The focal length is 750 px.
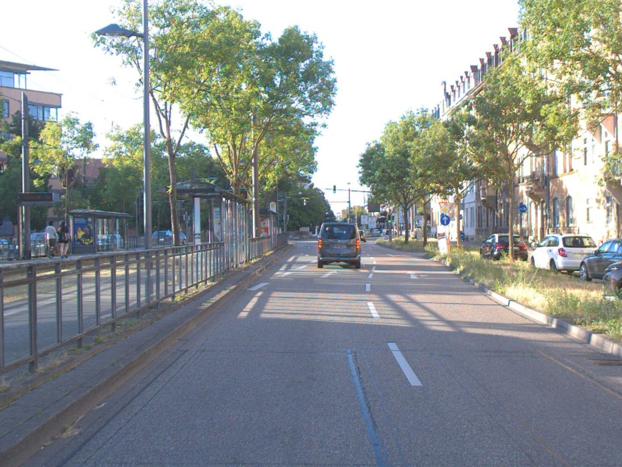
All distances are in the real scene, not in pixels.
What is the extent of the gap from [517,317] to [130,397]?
8733 mm

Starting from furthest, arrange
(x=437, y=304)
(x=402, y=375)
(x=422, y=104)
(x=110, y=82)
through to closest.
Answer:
1. (x=422, y=104)
2. (x=110, y=82)
3. (x=437, y=304)
4. (x=402, y=375)

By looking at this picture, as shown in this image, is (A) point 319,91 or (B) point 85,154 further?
(B) point 85,154

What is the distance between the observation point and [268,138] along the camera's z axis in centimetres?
3556

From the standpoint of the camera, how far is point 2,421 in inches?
210

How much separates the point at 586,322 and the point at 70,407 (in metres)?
8.47

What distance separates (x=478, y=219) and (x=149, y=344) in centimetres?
7184

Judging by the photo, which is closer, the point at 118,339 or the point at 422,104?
the point at 118,339

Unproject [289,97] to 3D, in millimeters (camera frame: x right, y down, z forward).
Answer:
(-852, -5271, 30442)

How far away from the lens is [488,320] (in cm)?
1307

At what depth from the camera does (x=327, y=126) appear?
3303 centimetres

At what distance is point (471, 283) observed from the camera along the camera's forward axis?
71.8 feet

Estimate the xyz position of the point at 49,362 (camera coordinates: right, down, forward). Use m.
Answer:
(-2.52, 1.18, 7.30)

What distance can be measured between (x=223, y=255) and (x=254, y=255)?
36.8 ft

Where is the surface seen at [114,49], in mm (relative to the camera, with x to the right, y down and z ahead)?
(-4877, -4356, 18725)

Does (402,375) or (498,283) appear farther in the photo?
(498,283)

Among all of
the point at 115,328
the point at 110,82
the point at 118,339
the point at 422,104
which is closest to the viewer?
the point at 118,339

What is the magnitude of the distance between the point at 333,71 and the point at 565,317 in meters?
21.3

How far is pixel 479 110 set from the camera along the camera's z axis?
30811mm

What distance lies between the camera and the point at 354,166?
2650 inches

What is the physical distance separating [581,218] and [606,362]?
4106cm

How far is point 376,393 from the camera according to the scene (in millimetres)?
7056

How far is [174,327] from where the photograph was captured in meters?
10.6
